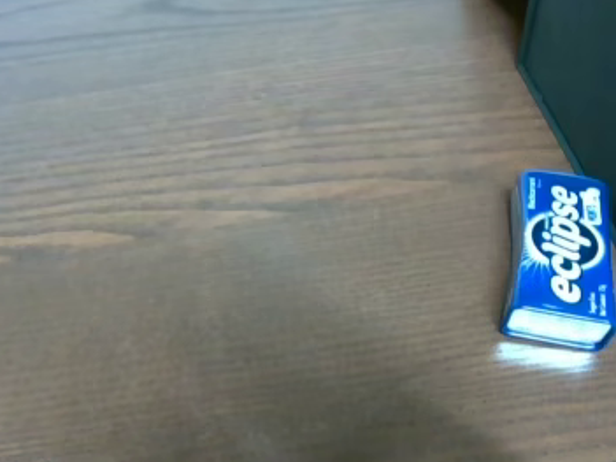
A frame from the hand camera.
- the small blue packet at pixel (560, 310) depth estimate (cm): 21.0
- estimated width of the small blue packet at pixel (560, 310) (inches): 1.5
